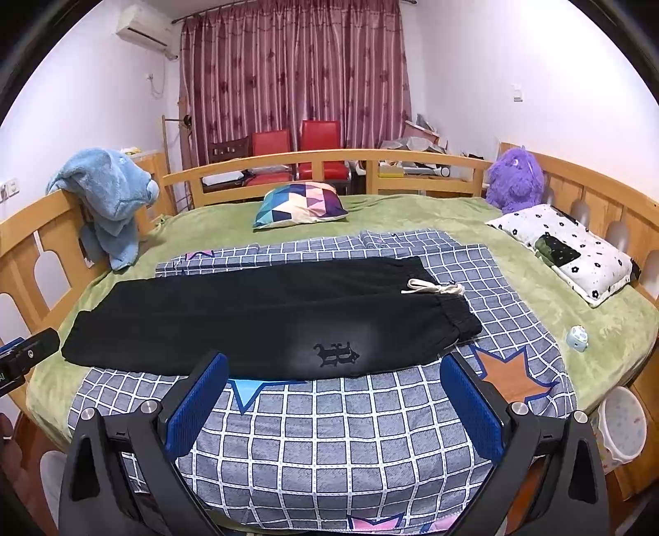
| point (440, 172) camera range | 205 cm |
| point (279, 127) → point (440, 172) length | 159 cm |
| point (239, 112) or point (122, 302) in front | point (122, 302) |
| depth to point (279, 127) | 214 cm |
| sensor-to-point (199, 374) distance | 9 cm |
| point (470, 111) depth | 146 cm |
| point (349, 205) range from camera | 112 cm |
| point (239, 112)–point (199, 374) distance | 271 cm |
